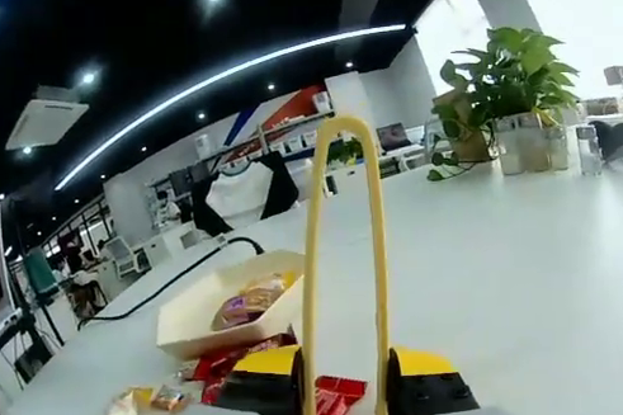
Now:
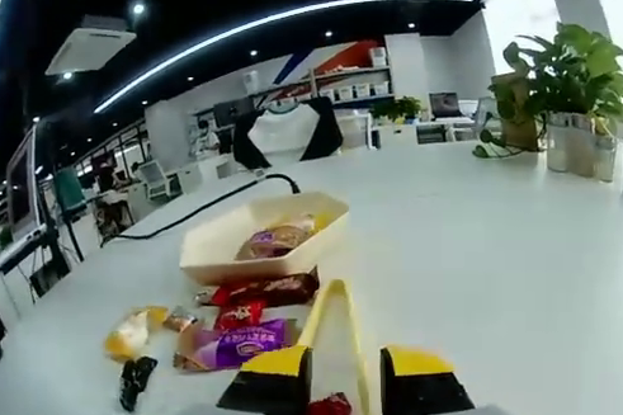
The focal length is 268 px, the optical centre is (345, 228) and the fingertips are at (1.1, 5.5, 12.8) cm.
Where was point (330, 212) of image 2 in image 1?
[296, 267]
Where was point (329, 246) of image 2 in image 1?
[300, 302]
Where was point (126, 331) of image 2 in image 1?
out of view
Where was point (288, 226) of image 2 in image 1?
[258, 289]
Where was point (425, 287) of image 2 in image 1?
[406, 322]
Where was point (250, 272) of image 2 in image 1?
[227, 341]
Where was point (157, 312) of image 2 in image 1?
[143, 393]
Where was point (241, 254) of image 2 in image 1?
[216, 324]
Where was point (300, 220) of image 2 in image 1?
[268, 280]
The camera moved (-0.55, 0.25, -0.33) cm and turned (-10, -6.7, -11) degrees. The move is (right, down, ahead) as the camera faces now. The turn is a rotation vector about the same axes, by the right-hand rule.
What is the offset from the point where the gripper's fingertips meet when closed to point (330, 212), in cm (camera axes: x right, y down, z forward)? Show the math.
Match in image 1: (296, 267)
Lens distortion: small
Corrected for the turn = (296, 267) rotated by (10, 6.7, 11) degrees = (326, 213)
Disparity in x = 326 − 330 = -4 px, too small to triangulate
Depth by eye ≈ 32.2 cm
Right of the camera = (x − centre x) × depth / focal length = (330 − 345) × 32.2 / 268 = -1.8 cm
Down from the camera = (y − centre y) × depth / focal length = (212 − 228) × 32.2 / 268 = -1.9 cm
Offset = (right, down, depth) − fingertips = (-1.8, -1.9, 32.2) − (1.1, 5.5, 12.8) = (-2.9, -7.4, 19.4) cm
Would closing now pinch that exact spot? no
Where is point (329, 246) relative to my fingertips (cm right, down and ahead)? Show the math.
Match in image 1: (300, 302)
Lens distortion: small
Corrected for the turn = (300, 302) rotated by (10, 6.7, 11) degrees = (324, 247)
Disparity in x = 324 − 329 = -5 px, too small to triangulate
Depth by eye ≈ 26.8 cm
Right of the camera = (x − centre x) × depth / focal length = (329 − 345) × 26.8 / 268 = -1.6 cm
Down from the camera = (y − centre y) × depth / focal length = (246 − 228) × 26.8 / 268 = 1.8 cm
Offset = (right, down, depth) − fingertips = (-1.6, 1.8, 26.8) − (1.1, 5.5, 12.8) = (-2.7, -3.7, 14.0) cm
Would closing now pinch that exact spot? no
